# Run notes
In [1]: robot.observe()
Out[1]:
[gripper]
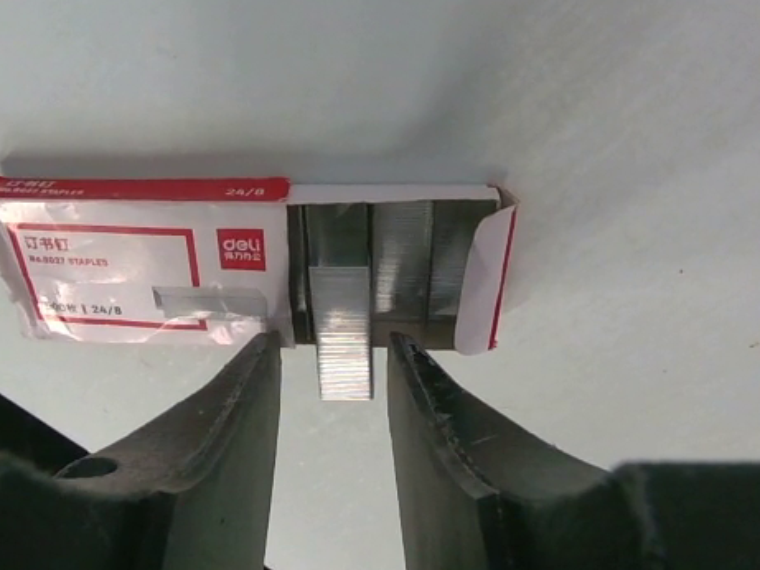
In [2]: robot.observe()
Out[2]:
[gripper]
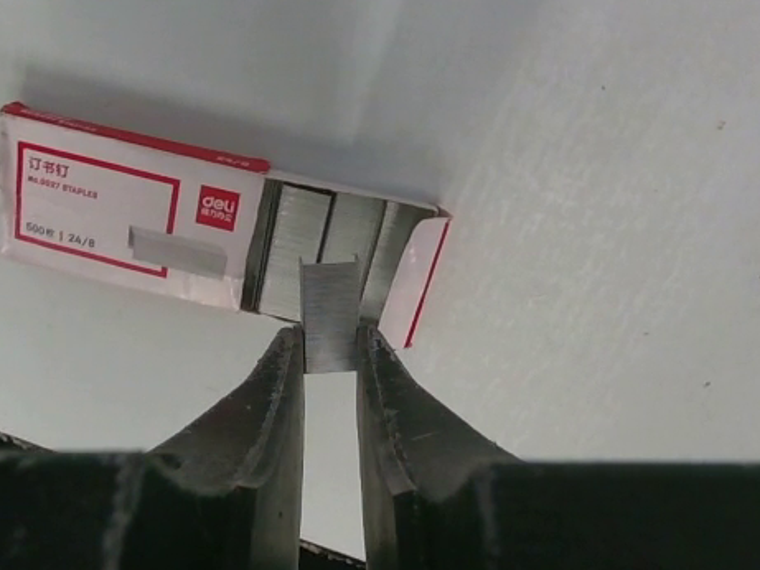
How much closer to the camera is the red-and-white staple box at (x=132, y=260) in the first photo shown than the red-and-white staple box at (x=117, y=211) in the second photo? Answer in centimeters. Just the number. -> 2.3
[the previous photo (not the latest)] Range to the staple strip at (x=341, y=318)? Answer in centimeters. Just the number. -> 15.1
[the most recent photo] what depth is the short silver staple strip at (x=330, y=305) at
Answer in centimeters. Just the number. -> 14.8
